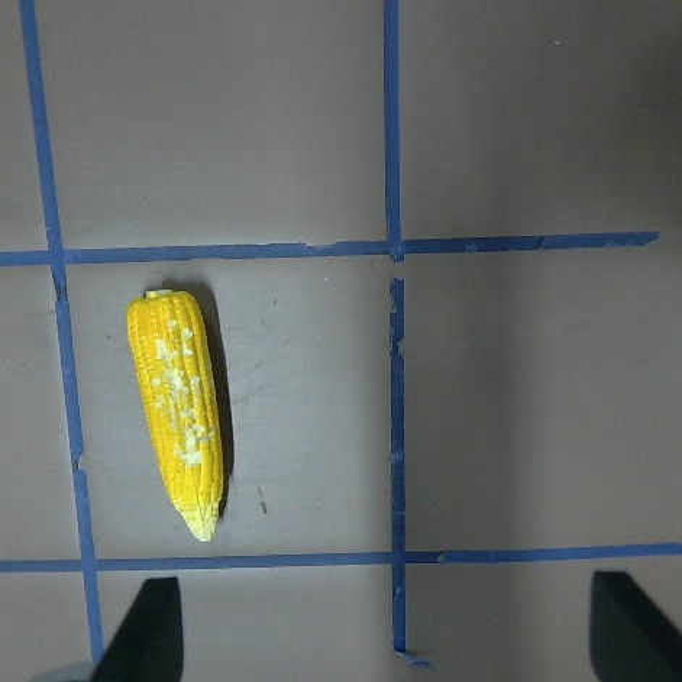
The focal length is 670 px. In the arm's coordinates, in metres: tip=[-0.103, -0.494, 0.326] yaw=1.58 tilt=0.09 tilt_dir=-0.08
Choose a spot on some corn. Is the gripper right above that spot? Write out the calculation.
Corn: at (181, 417)
Where the gripper would land: (349, 339)
Offset right in the image ≈ -0.115 m
Offset up in the image ≈ -0.048 m
Image right, in the arm's axes = (cos(yaw), sin(yaw)) = (cos(1.58), sin(1.58)) = (-0.009, 1.000)
Image up, in the arm's axes = (-sin(yaw), cos(yaw)) = (-1.000, -0.009)
Move = offset right * image right + offset up * image up = -0.115 * (-0.009, 1.000) + (-0.048) * (-1.000, -0.009) = (0.049, -0.115) m
New position = tip + move = (-0.103, -0.494) + (0.049, -0.115) = (-0.054, -0.609) m
Length of the move = sqrt(0.049^2 + (-0.115)^2) = 0.125 m
Lined up (within 0.02 m)? 0.125 >= 0.02, so no
